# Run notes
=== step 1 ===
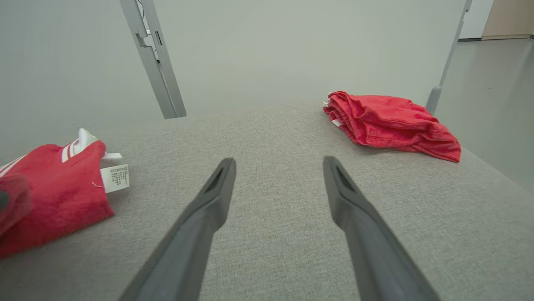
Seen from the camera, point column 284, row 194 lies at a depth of 24.3 cm.
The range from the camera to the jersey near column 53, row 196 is 20.4 cm.
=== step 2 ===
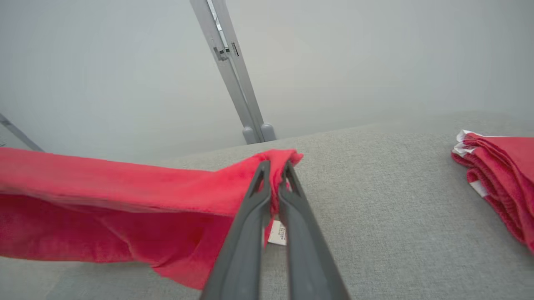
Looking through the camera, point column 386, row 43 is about 50.8 cm away.
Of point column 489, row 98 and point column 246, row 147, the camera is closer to point column 246, row 147.
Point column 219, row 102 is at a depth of 66.5 cm.
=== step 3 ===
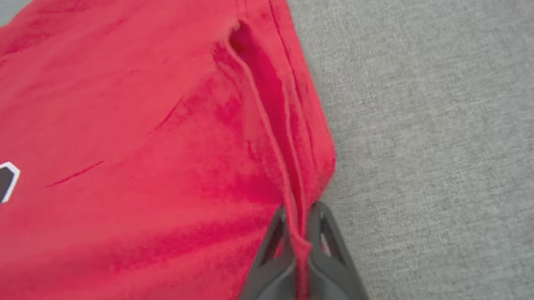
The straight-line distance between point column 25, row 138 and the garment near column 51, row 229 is 6.5 cm.
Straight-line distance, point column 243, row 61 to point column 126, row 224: 8.7 cm.
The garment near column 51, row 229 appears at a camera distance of 14.8 cm.
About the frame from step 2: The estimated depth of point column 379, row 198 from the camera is 25.0 cm.
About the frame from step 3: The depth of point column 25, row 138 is 18.7 cm.
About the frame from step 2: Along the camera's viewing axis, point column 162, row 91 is 65.6 cm out.
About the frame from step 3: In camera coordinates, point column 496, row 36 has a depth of 15.3 cm.
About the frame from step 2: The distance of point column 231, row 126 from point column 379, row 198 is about 55.6 cm.
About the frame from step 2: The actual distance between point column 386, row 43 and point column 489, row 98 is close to 36.8 cm.
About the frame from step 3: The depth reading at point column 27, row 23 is 23.1 cm.
